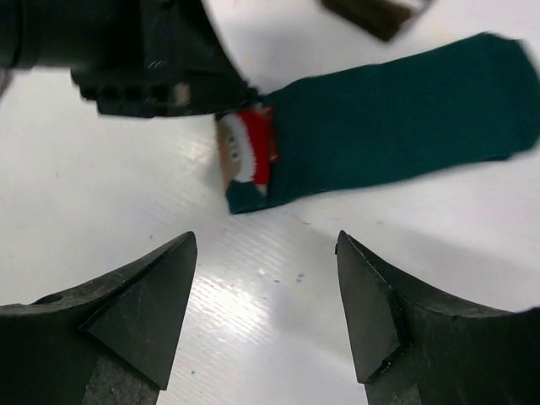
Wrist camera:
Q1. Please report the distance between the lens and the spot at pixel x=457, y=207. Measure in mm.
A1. about 207 millimetres

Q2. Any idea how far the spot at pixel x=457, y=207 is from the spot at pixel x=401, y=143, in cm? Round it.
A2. about 5 centimetres

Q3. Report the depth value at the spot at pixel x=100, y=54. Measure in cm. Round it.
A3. about 14 centimetres

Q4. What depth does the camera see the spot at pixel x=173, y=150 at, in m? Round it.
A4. about 0.26 metres

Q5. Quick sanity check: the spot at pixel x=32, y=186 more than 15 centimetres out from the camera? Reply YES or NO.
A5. YES

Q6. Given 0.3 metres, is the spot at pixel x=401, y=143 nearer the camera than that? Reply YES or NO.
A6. YES

